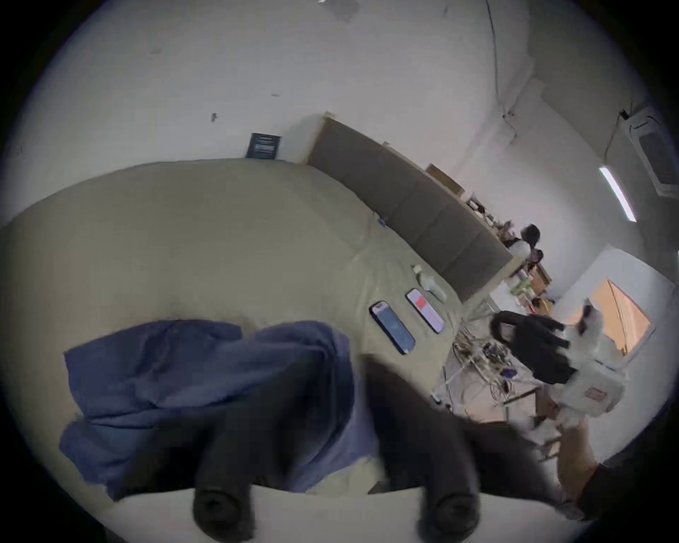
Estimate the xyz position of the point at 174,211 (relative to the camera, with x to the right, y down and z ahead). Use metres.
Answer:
(-0.430, -0.159, 0.391)

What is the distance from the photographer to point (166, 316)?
9.66 inches

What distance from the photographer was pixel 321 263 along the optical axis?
0.520m

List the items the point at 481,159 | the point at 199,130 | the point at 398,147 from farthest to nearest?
the point at 481,159
the point at 398,147
the point at 199,130

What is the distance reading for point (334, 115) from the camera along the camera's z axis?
925 millimetres

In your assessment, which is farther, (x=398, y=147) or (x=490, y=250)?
(x=398, y=147)

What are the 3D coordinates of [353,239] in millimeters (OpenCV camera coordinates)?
(44, -111, 658)

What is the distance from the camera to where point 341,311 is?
44.6cm

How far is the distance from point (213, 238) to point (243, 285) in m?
0.152

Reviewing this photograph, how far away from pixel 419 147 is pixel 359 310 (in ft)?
7.800

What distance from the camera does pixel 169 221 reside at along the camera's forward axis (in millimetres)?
365

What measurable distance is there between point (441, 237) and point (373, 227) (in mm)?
278

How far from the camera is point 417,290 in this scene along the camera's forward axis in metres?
0.653

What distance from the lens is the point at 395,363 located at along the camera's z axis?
419 millimetres

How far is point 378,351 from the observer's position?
419 mm

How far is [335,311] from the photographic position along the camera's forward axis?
17.27 inches

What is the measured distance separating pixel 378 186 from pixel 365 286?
0.522m

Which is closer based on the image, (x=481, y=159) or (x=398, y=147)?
(x=398, y=147)

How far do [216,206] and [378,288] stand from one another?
522 millimetres

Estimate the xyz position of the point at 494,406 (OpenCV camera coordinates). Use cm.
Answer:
(139.2, 120.4, 117.0)

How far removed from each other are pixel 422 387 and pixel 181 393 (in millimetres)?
483

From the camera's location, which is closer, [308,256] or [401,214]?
[308,256]

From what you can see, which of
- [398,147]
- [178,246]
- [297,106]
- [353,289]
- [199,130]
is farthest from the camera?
[398,147]
